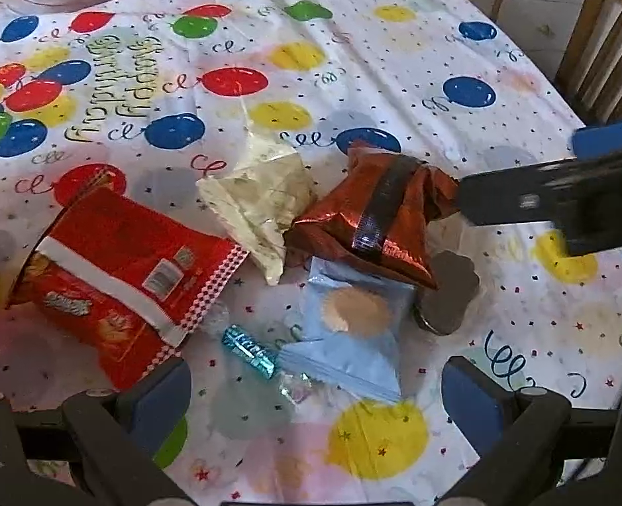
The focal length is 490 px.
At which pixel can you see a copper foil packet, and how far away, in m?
[376,216], 0.231 m

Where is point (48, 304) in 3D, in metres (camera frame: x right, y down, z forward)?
(-0.119, 0.023, 0.202)

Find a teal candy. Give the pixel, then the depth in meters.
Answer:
[249, 350], 0.224 meters

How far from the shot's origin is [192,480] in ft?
0.633

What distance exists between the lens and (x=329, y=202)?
0.792 ft

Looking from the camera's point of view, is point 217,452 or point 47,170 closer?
point 217,452

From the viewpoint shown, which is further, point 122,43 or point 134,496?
point 122,43

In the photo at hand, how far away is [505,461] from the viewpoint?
7.1 cm

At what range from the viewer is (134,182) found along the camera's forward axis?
288 millimetres

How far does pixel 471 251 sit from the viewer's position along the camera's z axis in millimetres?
279

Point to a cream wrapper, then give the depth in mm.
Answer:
[256, 201], 231 mm

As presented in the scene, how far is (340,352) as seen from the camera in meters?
0.218

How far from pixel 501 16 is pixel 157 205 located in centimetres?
82.5

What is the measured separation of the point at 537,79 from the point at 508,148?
12.0 centimetres

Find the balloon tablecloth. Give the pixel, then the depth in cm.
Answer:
(455, 24), 44.7 cm

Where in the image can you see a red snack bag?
(124, 280)

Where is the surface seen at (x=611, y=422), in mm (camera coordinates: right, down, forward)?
(58, 33, 79)

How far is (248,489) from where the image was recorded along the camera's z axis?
0.634 ft

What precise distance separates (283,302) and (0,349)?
0.498 ft

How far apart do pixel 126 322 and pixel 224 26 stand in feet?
0.976

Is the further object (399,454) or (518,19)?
(518,19)

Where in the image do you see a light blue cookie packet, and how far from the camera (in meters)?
(354, 329), 0.221 meters

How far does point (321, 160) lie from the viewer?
312 millimetres
